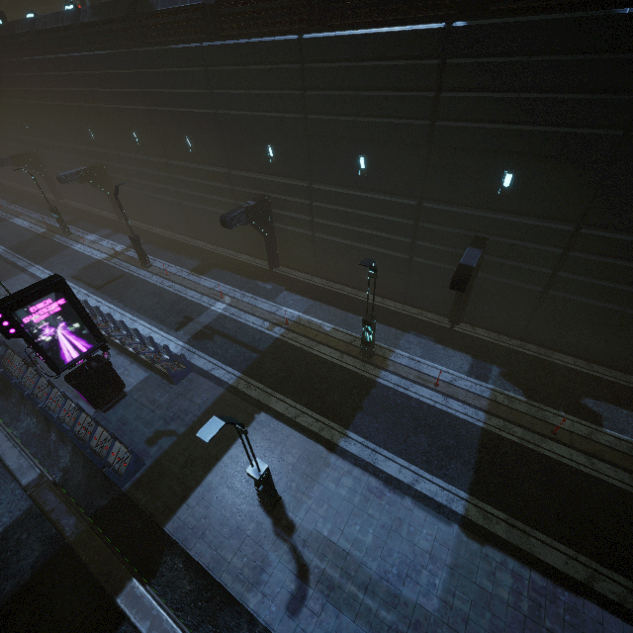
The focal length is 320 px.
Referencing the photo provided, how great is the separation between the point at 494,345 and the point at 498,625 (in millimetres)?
10607

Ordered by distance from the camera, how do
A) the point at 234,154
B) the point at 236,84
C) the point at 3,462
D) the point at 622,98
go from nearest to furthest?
the point at 622,98 < the point at 3,462 < the point at 236,84 < the point at 234,154

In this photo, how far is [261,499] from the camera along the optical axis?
411 inches

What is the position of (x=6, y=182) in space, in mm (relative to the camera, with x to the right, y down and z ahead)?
(-40290, -17414, 41125)

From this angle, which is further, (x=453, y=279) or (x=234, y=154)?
(x=234, y=154)

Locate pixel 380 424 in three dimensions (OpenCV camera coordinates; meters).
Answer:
(2.55, 4.33, 12.65)

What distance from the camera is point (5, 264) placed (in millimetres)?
24328

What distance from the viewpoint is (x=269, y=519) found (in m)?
10.3

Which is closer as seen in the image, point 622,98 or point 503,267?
point 622,98

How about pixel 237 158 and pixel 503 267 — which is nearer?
pixel 503 267

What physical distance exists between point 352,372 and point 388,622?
27.6ft

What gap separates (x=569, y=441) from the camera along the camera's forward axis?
38.5 feet

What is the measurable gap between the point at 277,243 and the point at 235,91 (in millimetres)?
8461

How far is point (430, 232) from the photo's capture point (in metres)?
14.9

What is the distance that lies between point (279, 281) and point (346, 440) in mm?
11611

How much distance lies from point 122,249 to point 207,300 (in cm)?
1127

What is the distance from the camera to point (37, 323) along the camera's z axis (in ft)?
35.1

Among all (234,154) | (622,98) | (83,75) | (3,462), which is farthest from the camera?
(83,75)

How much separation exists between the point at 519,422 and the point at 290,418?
9.06m

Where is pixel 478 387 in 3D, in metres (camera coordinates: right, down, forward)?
(7.03, 3.07, 13.75)

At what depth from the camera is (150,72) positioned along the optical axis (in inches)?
722

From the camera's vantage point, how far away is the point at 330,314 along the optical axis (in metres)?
17.9

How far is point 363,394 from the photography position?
13.8 meters
